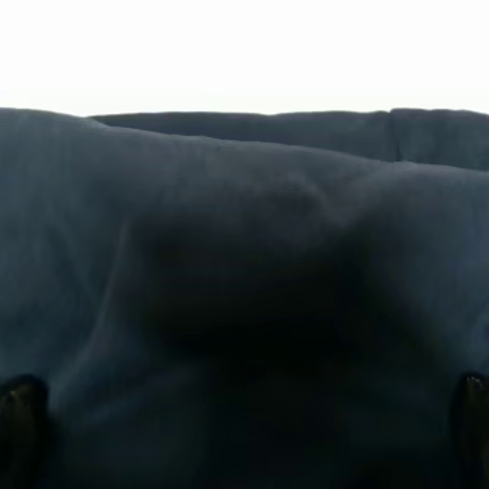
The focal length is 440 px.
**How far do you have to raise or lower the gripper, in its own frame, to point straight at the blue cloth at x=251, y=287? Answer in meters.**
Up: 0.020 m.

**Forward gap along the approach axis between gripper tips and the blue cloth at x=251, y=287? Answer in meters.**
Roughly 0.015 m.

